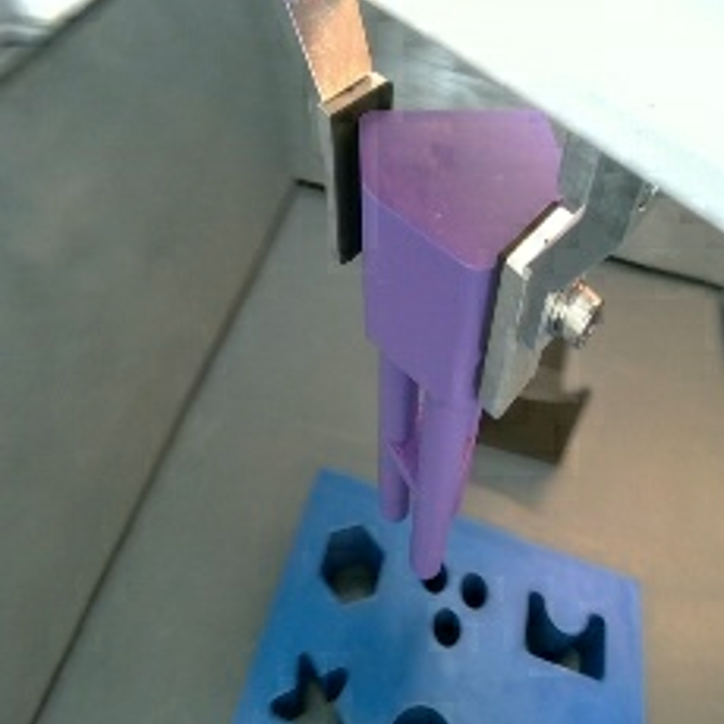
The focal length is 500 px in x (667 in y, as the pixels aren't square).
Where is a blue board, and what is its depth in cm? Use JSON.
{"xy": [524, 665], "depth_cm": 30.0}
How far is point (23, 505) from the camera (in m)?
0.328
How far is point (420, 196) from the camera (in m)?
0.141
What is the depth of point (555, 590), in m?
0.324
